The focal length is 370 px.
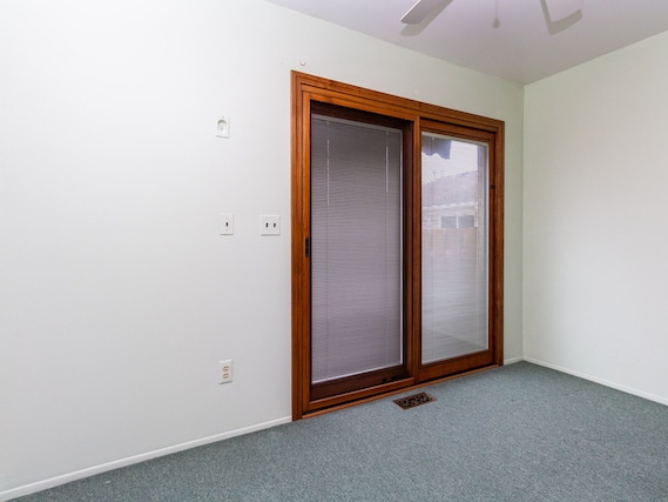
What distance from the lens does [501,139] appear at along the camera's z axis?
322cm

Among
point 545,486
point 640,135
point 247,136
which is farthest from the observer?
point 640,135

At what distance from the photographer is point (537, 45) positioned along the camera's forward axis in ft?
8.65

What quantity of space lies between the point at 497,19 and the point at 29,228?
111 inches

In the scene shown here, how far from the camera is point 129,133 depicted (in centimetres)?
183

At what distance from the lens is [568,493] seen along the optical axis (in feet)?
5.31

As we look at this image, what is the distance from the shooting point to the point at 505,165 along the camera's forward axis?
10.7 ft

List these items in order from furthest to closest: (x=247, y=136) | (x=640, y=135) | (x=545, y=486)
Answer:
(x=640, y=135) > (x=247, y=136) > (x=545, y=486)

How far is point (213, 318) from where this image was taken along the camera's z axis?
6.68 ft

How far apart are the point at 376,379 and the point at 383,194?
4.39 feet

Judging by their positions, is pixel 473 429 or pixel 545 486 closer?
pixel 545 486

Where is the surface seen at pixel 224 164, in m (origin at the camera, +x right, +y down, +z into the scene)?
(-0.61, -0.48, 2.06)

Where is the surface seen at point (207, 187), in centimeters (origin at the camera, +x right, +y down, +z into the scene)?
(-69, -35, 201)

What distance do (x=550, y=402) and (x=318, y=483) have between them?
1747 mm

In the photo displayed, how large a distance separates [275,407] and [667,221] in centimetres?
284

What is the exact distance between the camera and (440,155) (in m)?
2.96

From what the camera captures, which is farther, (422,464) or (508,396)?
(508,396)

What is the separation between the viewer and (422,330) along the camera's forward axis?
113 inches

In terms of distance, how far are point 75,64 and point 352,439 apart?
7.70 feet

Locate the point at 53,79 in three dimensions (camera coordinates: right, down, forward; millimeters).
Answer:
(-1273, -778, 1673)

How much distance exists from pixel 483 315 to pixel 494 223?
81 cm

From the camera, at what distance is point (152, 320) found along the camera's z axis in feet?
6.20
